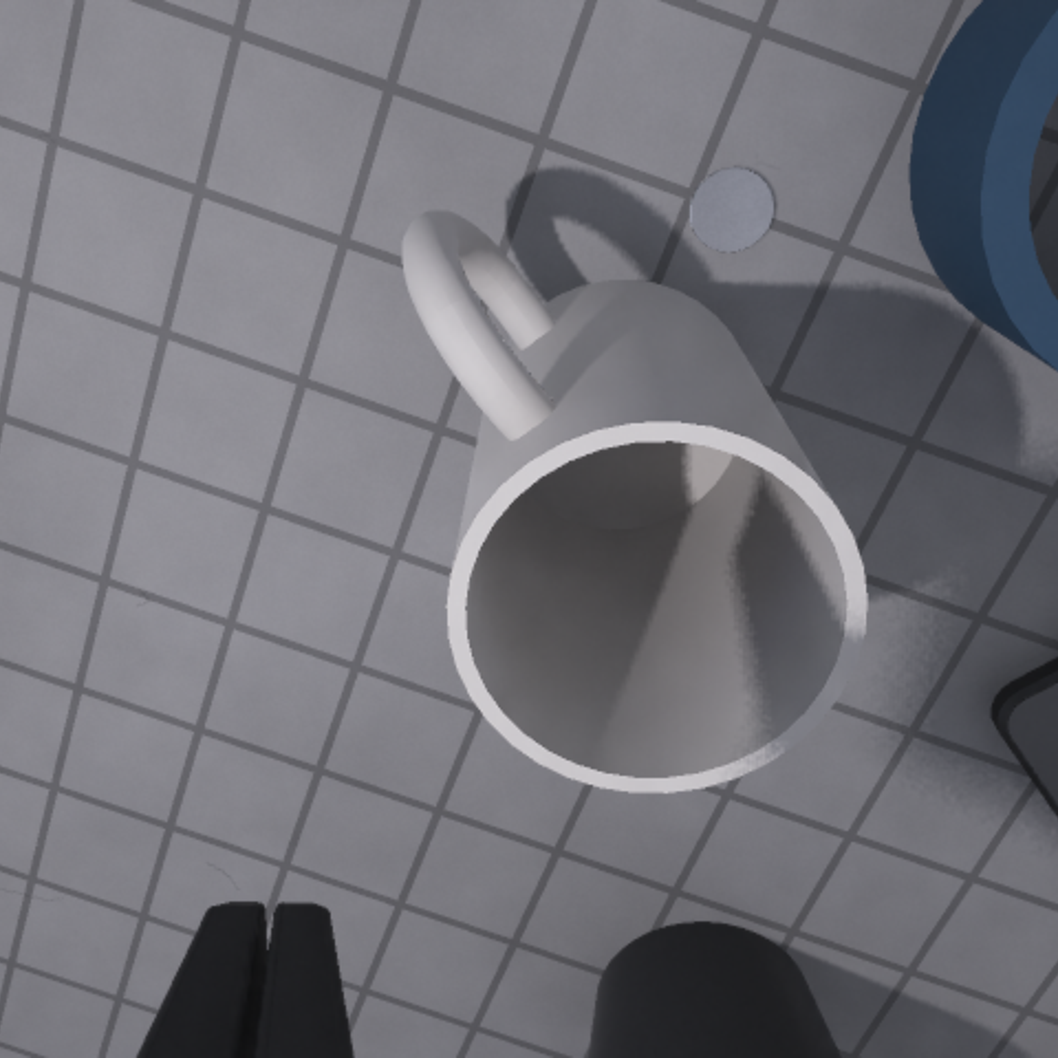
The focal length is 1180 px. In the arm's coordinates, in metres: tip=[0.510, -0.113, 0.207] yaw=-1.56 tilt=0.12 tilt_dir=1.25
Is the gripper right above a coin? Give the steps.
Coin: at (730, 210)
Where the gripper would land: (444, 396)
Gap right in the picture ≈ 0.065 m
Gap up in the picture ≈ 0.046 m
Picture right, in the arm's axes = (cos(yaw), sin(yaw)) = (cos(-1.56), sin(-1.56)) = (0.011, -1.000)
Picture up, in the arm's axes = (-sin(yaw), cos(yaw)) = (1.000, 0.011)
Move = gap right × picture right + gap up × picture up = 0.065 × (0.011, -1.000) + 0.046 × (1.000, 0.011) = (0.047, -0.064) m
Target = tip + move = (0.510, -0.113) + (0.047, -0.064) = (0.557, -0.177) m
Length of the move = √(0.047² + (-0.064)²) = 0.079 m
Lined up (within 0.02 m)? 0.079 ≥ 0.02, so no
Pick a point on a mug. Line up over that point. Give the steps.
Mug: at (631, 549)
Where the gripper would land: (444, 396)
Gap right in the picture ≈ 0.047 m
Gap up in the picture ≈ -0.032 m
Picture right, in the arm's axes = (cos(yaw), sin(yaw)) = (cos(-1.56), sin(-1.56)) = (0.011, -1.000)
Picture up, in the arm's axes = (-sin(yaw), cos(yaw)) = (1.000, 0.011)
Move = gap right × picture right + gap up × picture up = 0.047 × (0.011, -1.000) + (-0.032) × (1.000, 0.011) = (-0.031, -0.047) m
Target = tip + move = (0.510, -0.113) + (-0.031, -0.047) = (0.479, -0.160) m
Length of the move = √((-0.031)² + (-0.047)²) = 0.056 m
Lined up before moving (within 0.02 m)? 0.056 ≥ 0.02, so no
